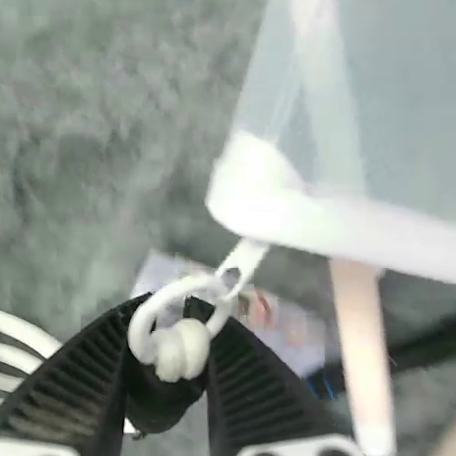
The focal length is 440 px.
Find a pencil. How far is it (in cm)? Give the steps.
Position in the image: (358, 336)
Opposite edges: (343, 361), (387, 356)
Size in pixels = sqrt((387 - 343)**2 + (361 - 356)**2) = 44 px
Real size ~ 1.3 cm
Distance from the camera = focal length * real size / size in pixels = 440 * 1.3 / 44 = 13.0 cm
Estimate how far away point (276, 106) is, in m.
0.130
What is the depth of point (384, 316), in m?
0.150
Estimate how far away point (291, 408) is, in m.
0.089
